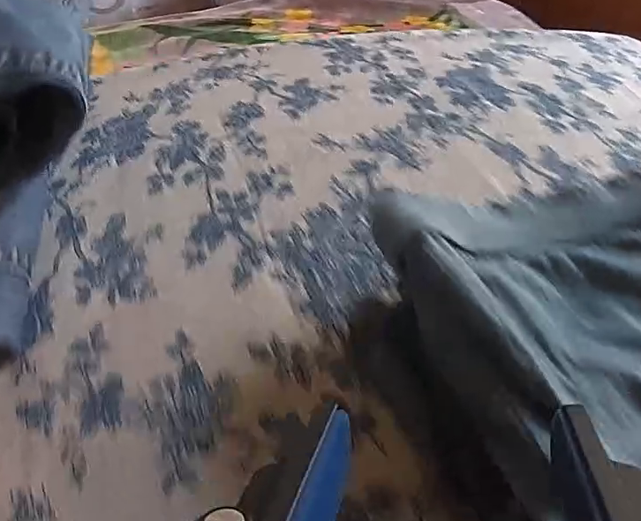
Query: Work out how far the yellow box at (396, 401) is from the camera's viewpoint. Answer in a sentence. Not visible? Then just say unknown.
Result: unknown
Query: I'd like the distance from the camera to the spot at pixel (357, 222). Answer in a sentence.
Result: The z-distance from the camera to the spot at pixel (357, 222) is 9.3 in.
Query: need distance the spot at pixel (294, 141) to the spot at pixel (427, 255)
Answer in a sentence.
Result: The vector from the spot at pixel (294, 141) to the spot at pixel (427, 255) has a length of 5.7 in.
Query: Find a flowered bedspread. Give the pixel, then the depth in inches. Not visible? Then just say unknown.
Result: (217, 313), 8.0 in
